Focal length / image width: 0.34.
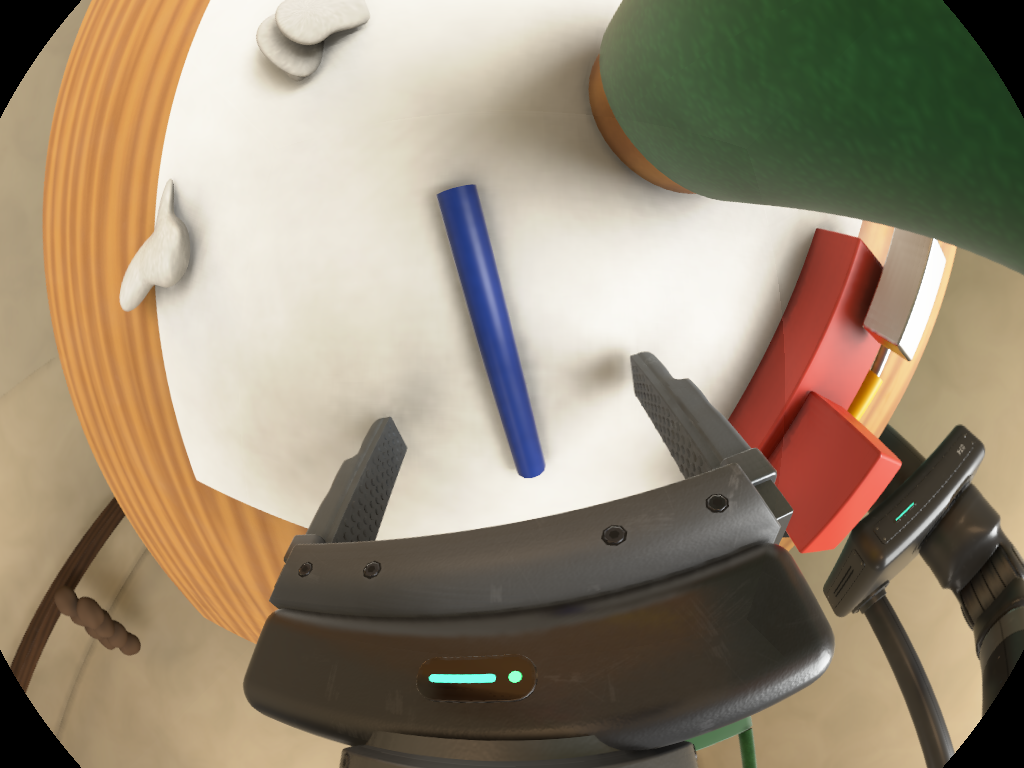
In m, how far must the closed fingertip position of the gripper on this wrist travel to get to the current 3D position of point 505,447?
0.034

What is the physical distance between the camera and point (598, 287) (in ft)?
0.461

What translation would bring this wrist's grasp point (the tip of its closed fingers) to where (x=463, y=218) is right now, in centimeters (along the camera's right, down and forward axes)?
(-1.7, -7.0, -3.7)

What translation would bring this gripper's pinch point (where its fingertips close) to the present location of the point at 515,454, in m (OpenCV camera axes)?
(0.002, 0.026, 0.016)

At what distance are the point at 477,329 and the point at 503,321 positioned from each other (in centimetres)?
1.1

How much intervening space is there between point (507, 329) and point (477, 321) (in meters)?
0.013

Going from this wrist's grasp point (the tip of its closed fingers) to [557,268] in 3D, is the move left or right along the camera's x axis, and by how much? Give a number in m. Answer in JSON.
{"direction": "right", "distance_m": 0.019}

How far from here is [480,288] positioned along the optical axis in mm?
129

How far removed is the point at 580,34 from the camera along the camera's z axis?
3.43 inches

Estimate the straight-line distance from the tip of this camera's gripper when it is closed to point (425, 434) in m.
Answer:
0.051

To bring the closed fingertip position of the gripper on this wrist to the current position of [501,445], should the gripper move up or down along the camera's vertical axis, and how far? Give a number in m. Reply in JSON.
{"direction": "down", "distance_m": 0.022}

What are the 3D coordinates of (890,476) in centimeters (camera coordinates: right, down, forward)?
(18.0, 4.4, 9.0)

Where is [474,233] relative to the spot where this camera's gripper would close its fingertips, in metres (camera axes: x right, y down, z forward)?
(-0.013, -0.065, -0.034)

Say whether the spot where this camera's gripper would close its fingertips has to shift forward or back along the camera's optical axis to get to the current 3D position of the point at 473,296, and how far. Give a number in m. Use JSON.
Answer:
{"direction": "back", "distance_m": 0.023}

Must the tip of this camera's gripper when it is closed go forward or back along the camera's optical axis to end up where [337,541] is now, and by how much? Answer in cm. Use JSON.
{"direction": "back", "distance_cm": 6.2}

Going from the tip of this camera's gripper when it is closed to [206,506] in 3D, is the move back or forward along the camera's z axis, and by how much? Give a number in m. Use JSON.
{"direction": "forward", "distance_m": 0.071}

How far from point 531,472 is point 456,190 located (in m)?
0.135

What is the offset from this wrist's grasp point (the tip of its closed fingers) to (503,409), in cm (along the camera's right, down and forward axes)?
(-0.3, 0.2, 0.2)

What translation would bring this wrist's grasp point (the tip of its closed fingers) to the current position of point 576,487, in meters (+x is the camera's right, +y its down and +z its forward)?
(0.038, 0.051, 0.040)

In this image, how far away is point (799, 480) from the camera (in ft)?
0.403
